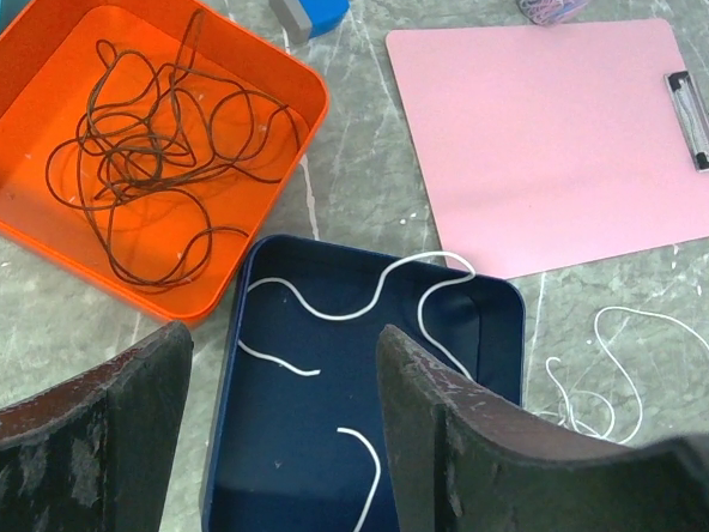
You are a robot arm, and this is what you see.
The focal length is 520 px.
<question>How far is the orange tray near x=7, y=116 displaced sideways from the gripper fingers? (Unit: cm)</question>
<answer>left by 19.1 cm</answer>
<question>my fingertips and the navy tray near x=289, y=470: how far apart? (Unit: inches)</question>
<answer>about 8.5 in</answer>
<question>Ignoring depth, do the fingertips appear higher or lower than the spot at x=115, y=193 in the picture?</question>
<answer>lower</answer>
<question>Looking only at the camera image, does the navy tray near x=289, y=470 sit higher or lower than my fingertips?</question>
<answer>lower</answer>
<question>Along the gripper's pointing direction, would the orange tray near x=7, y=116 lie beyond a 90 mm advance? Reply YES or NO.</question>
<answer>YES</answer>
